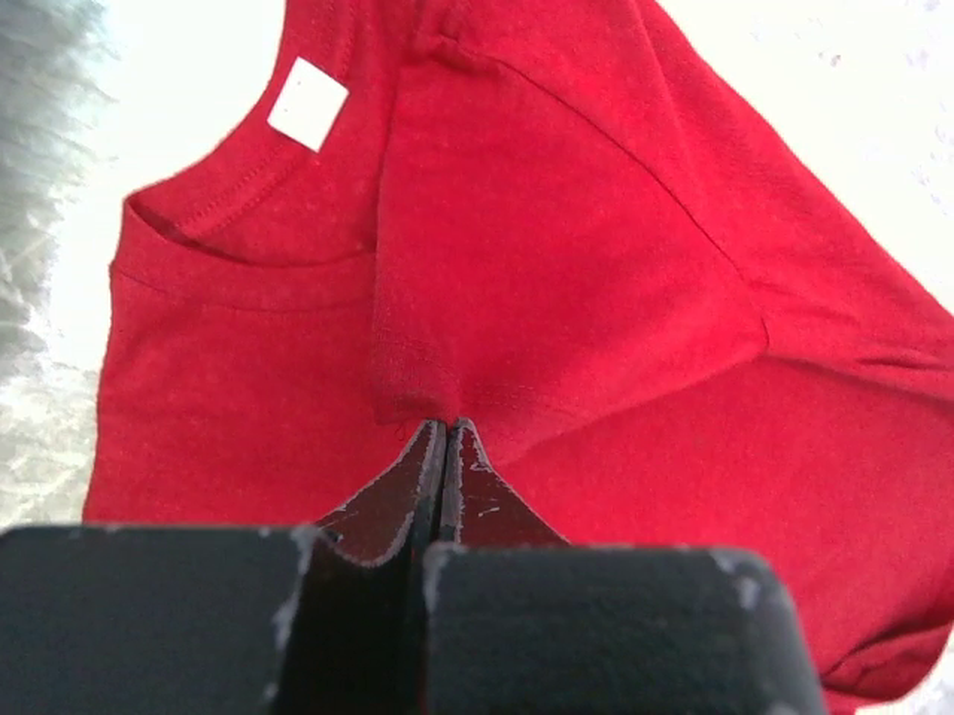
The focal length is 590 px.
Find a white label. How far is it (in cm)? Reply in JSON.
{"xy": [309, 103], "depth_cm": 22.2}
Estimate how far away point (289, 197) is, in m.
0.229
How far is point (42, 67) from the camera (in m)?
0.192
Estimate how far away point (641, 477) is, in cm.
33.6
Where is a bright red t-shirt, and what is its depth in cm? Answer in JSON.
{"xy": [544, 234], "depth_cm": 26.5}
